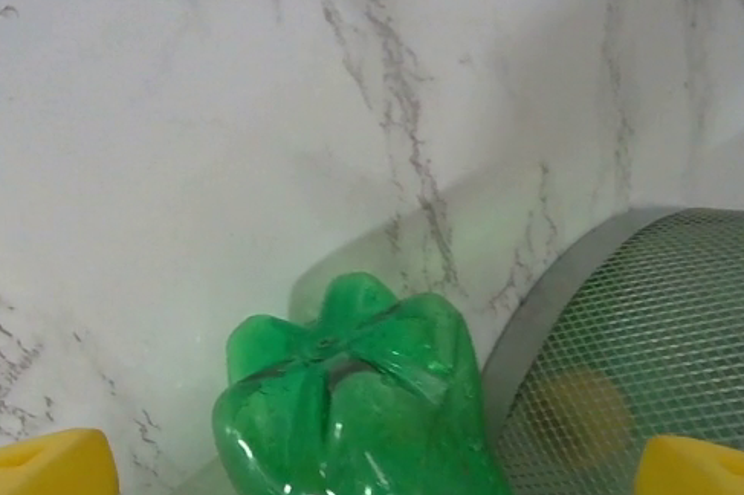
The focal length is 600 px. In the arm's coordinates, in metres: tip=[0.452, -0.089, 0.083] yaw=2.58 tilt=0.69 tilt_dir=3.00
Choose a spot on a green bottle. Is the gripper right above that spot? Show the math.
Green bottle: at (349, 420)
Where the gripper would land: (281, 393)
Offset right in the picture ≈ 0.006 m
Offset up in the picture ≈ -0.002 m
Picture right, in the arm's axes = (cos(yaw), sin(yaw)) = (cos(2.58), sin(2.58)) = (-0.846, 0.533)
Picture up, in the arm's axes = (-sin(yaw), cos(yaw)) = (-0.533, -0.846)
Move = offset right · picture right + offset up · picture up = 0.006 · (-0.846, 0.533) + (-0.002) · (-0.533, -0.846) = (-0.004, 0.005) m
Goal = tip + move = (0.452, -0.089) + (-0.004, 0.005) = (0.448, -0.084) m
Length of the move = √((-0.004)² + 0.005²) = 0.006 m
Lined up (within 0.02 m)? 0.006 < 0.02, so yes
